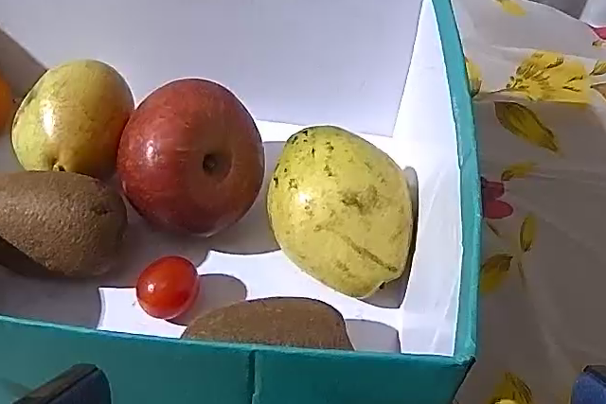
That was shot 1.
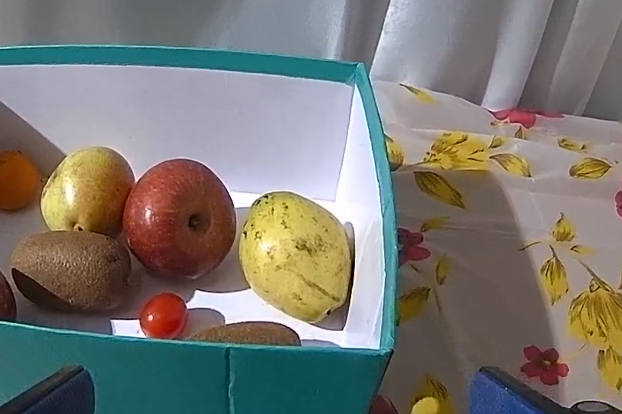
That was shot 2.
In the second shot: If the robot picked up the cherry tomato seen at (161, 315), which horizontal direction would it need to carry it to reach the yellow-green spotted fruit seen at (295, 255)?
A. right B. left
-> A
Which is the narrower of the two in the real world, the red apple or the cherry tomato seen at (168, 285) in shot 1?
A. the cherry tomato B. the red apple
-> A
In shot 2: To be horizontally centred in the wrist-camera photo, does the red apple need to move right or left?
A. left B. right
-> B
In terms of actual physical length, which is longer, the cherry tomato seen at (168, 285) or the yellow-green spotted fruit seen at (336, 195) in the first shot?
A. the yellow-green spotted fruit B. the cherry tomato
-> A
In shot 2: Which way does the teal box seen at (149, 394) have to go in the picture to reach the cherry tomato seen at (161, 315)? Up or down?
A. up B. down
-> A
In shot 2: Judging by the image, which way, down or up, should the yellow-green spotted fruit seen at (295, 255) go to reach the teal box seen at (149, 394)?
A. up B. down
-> B
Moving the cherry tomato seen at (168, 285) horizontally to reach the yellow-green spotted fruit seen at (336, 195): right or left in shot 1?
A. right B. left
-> A
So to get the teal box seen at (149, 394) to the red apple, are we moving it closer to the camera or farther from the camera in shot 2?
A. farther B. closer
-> A
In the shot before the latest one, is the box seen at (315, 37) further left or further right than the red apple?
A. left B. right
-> B
